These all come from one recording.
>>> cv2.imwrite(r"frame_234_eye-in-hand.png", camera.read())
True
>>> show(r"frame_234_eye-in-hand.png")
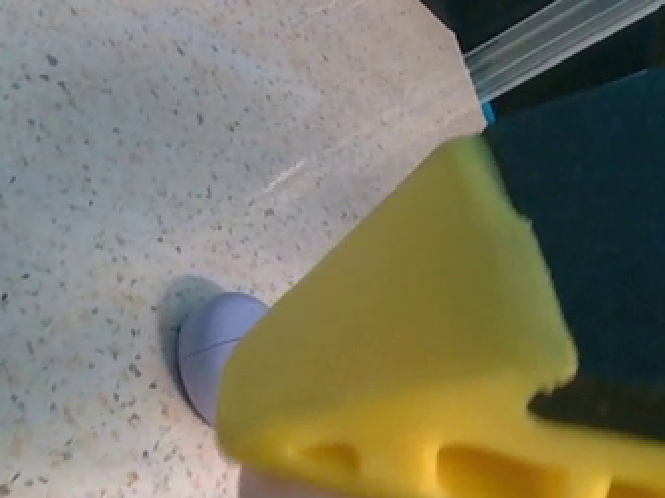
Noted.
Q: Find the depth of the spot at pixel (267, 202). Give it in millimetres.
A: Roughly 336 mm.
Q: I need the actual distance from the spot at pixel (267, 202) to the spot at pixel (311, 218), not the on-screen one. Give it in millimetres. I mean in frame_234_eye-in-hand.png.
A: Roughly 33 mm.
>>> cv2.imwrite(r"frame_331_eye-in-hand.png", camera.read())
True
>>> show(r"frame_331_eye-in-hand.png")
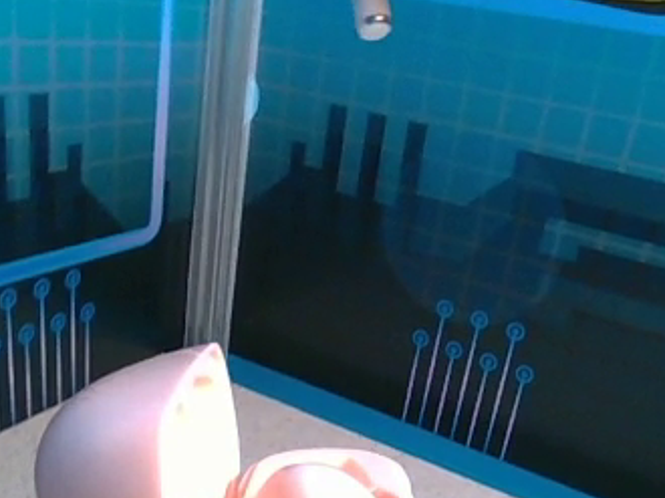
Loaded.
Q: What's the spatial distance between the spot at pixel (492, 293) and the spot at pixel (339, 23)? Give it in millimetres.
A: Roughly 295 mm.
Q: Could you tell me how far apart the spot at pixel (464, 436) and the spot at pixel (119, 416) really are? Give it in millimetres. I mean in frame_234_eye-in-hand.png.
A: Roughly 172 mm.
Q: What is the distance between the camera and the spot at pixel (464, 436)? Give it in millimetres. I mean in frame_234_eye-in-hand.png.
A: Roughly 63 mm.
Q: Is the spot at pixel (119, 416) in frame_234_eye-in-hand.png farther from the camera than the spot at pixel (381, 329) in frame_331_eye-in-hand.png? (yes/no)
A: No.
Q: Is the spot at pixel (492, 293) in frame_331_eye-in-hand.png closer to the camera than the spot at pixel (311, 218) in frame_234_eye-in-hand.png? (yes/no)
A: No.
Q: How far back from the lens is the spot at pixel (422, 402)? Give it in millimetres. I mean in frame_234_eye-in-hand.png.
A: Roughly 63 mm.
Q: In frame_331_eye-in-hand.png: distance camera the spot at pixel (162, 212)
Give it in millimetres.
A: Roughly 819 mm.
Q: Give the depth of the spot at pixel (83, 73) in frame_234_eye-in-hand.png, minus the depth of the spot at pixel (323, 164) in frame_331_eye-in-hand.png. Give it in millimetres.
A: -541 mm.
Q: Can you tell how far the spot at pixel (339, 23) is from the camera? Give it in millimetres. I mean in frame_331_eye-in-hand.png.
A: Roughly 770 mm.
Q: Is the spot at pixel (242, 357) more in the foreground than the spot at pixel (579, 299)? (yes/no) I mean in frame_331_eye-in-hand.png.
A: No.
